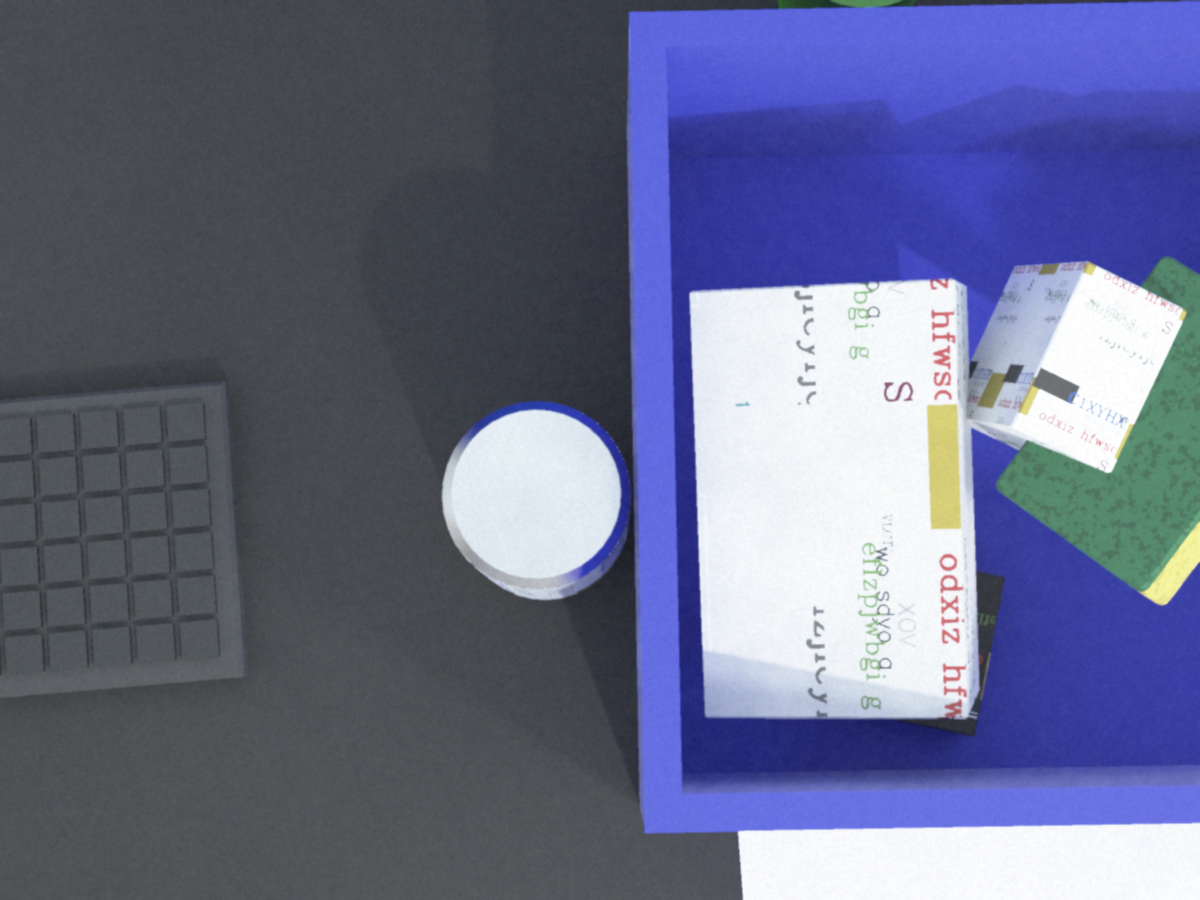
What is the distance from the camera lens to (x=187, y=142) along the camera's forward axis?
94.2 cm

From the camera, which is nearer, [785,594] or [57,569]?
[785,594]

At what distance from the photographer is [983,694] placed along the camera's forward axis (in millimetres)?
909

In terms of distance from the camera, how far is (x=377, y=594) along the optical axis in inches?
36.16

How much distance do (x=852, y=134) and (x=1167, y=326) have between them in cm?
19.5

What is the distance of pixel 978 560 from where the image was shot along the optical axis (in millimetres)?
915

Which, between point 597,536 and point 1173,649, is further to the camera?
point 1173,649

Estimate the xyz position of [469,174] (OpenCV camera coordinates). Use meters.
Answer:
(-0.059, -0.124, 0.939)

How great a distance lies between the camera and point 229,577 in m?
0.906

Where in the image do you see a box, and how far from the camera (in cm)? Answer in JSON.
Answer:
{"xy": [835, 501], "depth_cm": 78.1}

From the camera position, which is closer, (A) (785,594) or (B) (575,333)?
(A) (785,594)

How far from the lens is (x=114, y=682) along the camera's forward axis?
90.1cm

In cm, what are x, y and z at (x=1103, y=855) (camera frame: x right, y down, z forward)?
(21.8, 17.6, 90.3)

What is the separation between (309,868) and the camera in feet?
2.971

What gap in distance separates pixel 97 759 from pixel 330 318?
0.219 metres

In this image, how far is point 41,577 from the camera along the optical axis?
0.907 metres

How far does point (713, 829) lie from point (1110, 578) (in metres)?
0.266

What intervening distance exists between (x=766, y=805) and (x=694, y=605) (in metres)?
0.185
